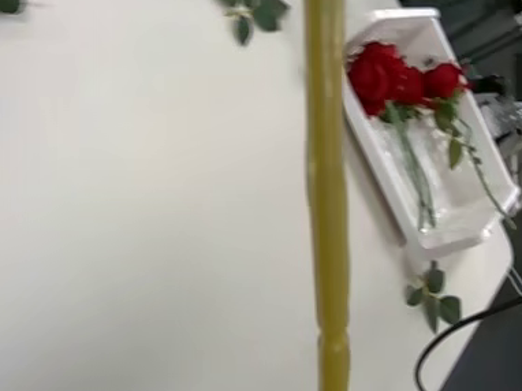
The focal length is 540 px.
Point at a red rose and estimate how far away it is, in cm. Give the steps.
Pixel: (446, 79)
Edge pixels: (445, 63), (445, 99)
Apparent size = 99 − 63 = 36 px
Actual size ≈ 5.9 cm
Distance from the camera = focal length × actual size ÷ apparent size = 540 × 5.9 ÷ 36 = 88.5 cm
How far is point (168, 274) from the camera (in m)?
0.502
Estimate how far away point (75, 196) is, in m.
0.459
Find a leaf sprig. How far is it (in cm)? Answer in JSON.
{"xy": [241, 0], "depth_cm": 72.4}
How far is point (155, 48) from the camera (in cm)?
58.4
